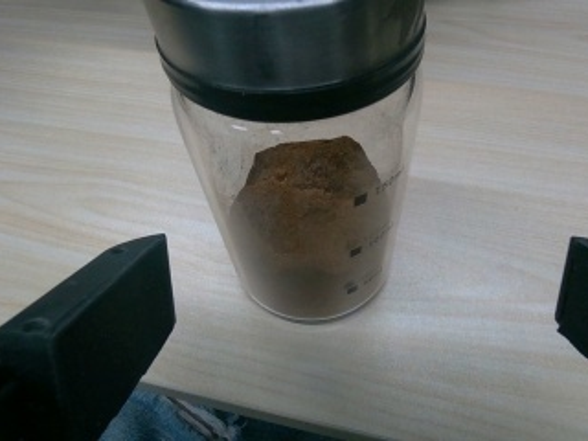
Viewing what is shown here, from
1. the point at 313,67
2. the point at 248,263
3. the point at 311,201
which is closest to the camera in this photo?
the point at 313,67

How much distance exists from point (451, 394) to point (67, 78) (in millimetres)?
258

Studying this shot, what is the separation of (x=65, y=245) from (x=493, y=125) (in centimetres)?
20.1

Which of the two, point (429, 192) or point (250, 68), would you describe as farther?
point (429, 192)

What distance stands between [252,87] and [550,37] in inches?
10.37

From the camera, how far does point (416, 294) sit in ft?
0.46

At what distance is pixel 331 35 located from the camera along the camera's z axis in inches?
2.30

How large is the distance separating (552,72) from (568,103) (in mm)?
30

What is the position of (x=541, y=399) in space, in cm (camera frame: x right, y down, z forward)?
(7.5, 5.5, 11.5)

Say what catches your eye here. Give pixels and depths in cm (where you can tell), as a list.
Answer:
- clear glass jar (305, 195)
- brushed metal lid (283, 37): 5.8 cm
- pale wooden worktop (533, 120): 19.3 cm

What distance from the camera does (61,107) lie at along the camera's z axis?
0.738 ft

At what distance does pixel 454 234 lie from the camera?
0.15 metres

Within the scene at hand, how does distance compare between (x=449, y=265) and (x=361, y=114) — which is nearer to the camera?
(x=361, y=114)

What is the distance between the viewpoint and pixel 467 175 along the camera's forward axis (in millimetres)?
173

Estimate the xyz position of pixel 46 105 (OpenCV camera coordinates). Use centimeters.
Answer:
(-13.3, -6.2, 22.7)

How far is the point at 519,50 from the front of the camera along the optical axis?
9.21 inches

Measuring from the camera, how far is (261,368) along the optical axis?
128 millimetres

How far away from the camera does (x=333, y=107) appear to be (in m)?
0.07
